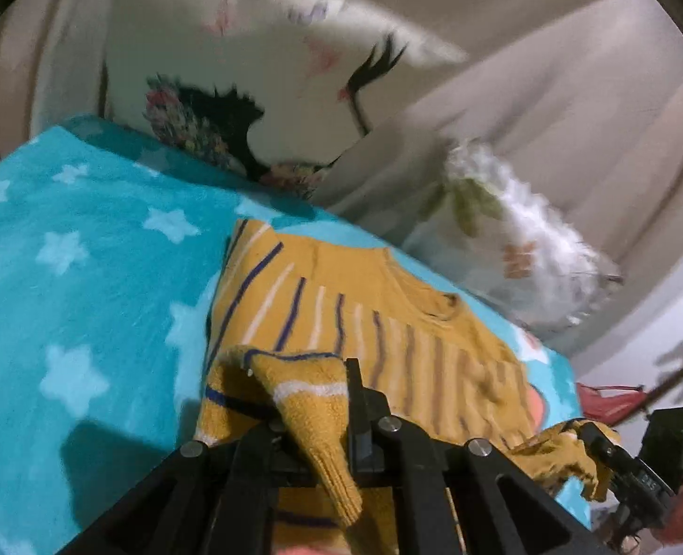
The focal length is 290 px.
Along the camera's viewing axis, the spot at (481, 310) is 448 millimetres out.
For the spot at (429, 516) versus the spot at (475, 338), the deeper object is the spot at (475, 338).
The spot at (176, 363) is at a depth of 171 millimetres.
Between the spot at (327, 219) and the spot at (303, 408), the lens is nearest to the spot at (303, 408).
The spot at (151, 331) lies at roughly 174 millimetres from the camera.
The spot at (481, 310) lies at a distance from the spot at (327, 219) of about 296 millimetres.
